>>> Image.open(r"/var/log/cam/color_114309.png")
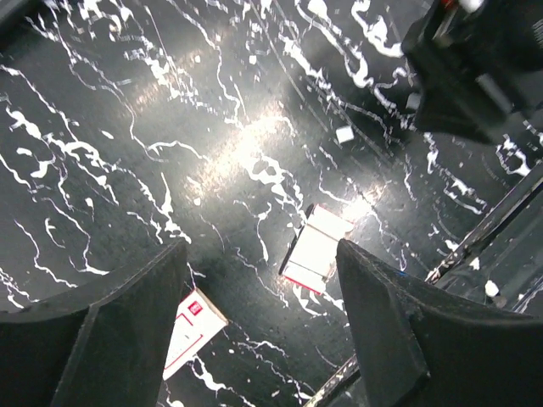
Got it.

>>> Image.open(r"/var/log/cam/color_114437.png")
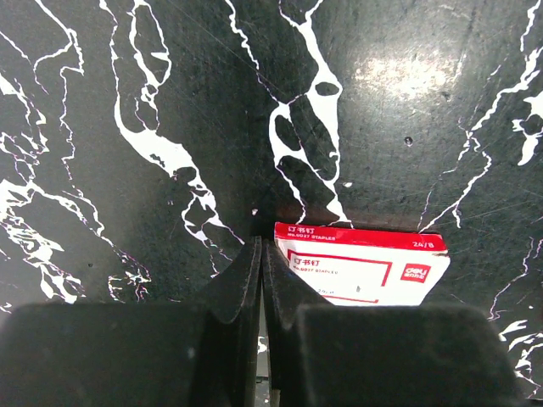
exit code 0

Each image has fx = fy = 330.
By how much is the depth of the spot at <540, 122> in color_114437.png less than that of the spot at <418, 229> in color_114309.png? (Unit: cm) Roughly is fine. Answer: 20 centimeters
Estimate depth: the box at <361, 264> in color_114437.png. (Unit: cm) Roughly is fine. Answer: 14 centimeters
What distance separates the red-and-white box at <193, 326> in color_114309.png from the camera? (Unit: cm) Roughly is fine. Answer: 27 centimeters
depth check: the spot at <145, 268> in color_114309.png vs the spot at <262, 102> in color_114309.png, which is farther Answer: the spot at <262, 102> in color_114309.png
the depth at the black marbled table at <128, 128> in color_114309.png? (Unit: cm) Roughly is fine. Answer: 29 centimeters
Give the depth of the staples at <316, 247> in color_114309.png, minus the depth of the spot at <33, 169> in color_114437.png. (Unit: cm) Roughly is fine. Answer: 16 centimeters
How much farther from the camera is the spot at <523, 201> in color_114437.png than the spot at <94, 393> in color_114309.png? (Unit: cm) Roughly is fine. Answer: 5 centimeters
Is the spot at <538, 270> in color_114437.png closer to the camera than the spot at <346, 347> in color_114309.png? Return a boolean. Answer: true
